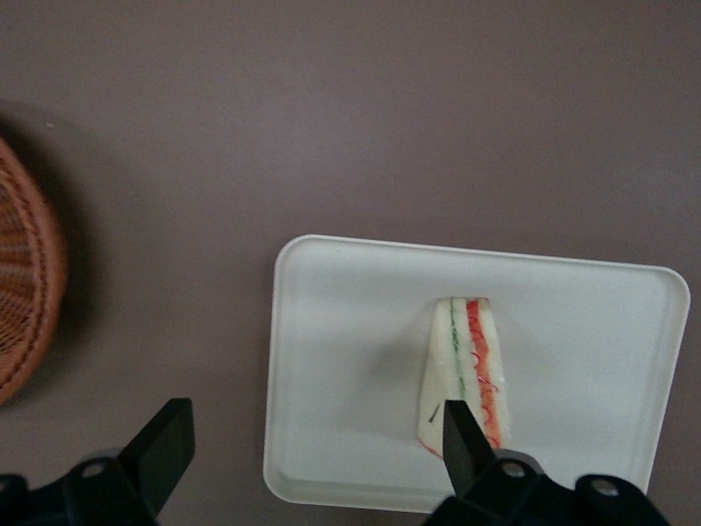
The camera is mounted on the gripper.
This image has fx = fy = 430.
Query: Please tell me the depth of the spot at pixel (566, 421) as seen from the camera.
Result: 414 mm
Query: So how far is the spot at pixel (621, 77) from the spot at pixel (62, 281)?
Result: 500 mm
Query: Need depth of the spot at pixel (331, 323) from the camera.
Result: 395 mm
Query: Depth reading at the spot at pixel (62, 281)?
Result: 346 mm
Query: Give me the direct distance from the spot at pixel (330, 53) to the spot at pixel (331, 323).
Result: 237 mm
